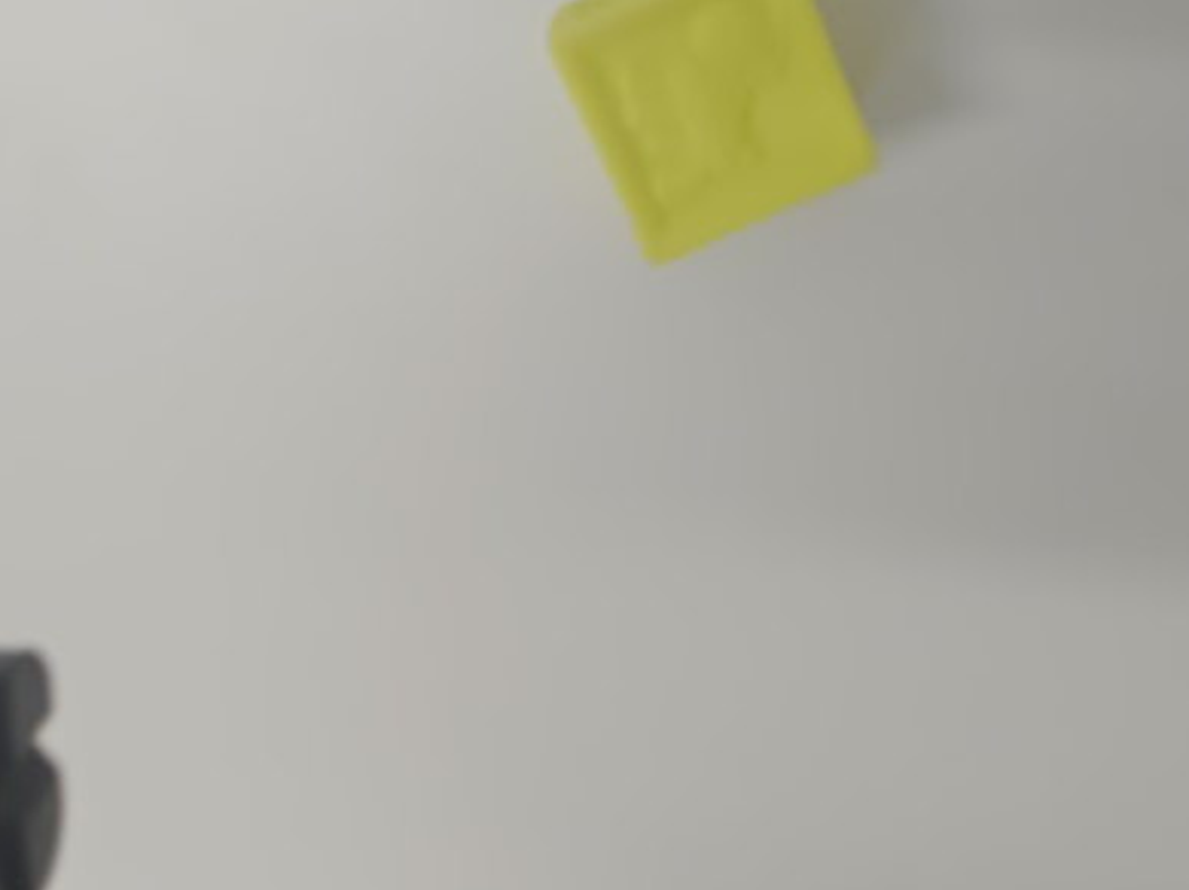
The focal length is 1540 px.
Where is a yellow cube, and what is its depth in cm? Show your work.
Pixel: (699, 68)
Opposite edges: (594, 141), (828, 38)
Span in pixels = √((828 − 594)² + (141 − 38)²) = 256 px
Actual span ≈ 5.3 cm
Depth = focal length × actual span / span in pixels = 1540 × 5.3 / 256 = 31.9 cm
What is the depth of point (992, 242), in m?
0.377
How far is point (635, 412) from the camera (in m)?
0.390
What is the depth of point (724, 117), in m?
0.318
